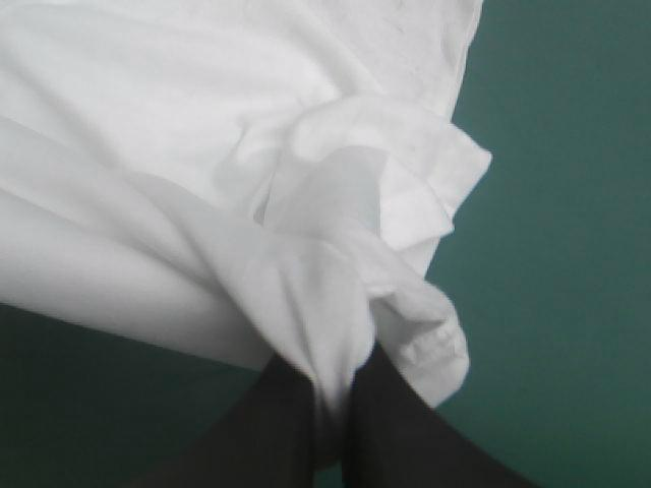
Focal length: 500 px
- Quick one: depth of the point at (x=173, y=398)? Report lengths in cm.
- 22.9 centimeters
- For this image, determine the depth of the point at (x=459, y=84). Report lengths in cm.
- 24.3 centimeters
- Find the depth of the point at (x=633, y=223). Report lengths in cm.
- 24.8 centimeters
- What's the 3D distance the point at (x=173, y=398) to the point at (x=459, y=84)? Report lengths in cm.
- 19.8 centimeters
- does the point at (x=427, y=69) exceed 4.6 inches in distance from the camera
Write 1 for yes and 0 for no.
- 1
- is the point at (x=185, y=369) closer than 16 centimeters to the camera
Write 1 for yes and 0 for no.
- 0
